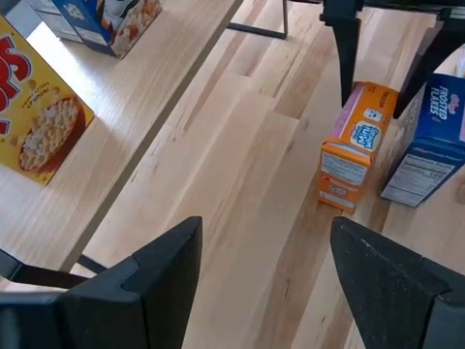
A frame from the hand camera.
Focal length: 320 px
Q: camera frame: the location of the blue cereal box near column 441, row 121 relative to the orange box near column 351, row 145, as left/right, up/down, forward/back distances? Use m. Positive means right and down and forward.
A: +0.068, -0.018, -0.004
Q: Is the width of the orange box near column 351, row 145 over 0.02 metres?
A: yes
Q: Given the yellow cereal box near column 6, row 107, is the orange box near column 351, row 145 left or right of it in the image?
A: right
